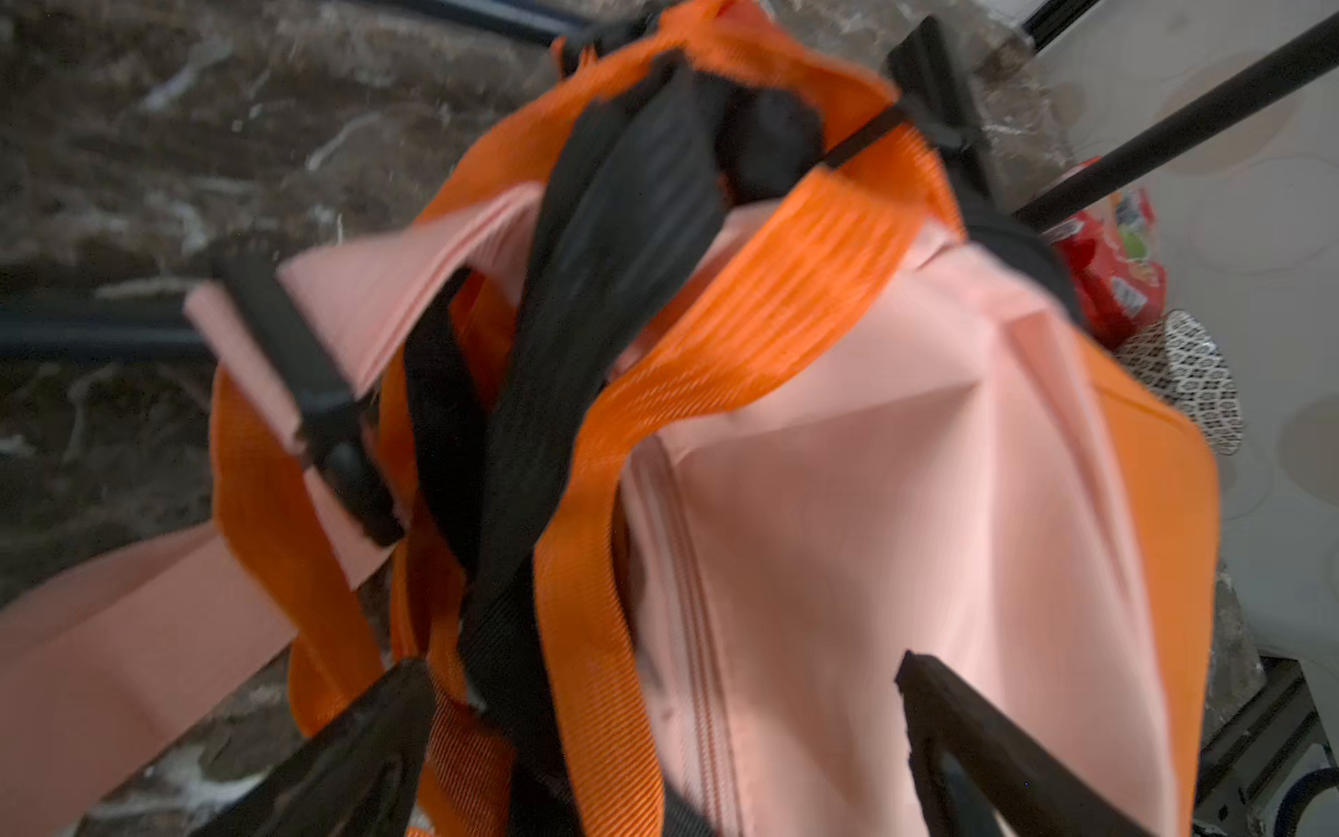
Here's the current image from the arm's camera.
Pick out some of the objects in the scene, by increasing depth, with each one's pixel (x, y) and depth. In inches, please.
patterned fabric item: [1176, 356], 14.6 in
red snack packet: [1109, 248], 15.9 in

